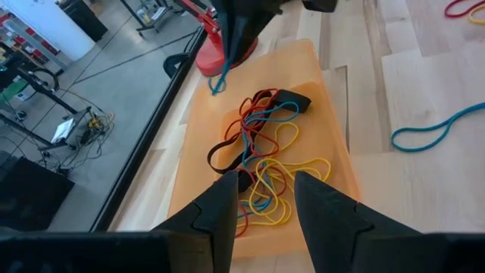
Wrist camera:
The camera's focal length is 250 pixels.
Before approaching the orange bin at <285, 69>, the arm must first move 5.4 cm right and 2.5 cm up.
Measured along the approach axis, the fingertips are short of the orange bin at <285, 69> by 31.6 cm.
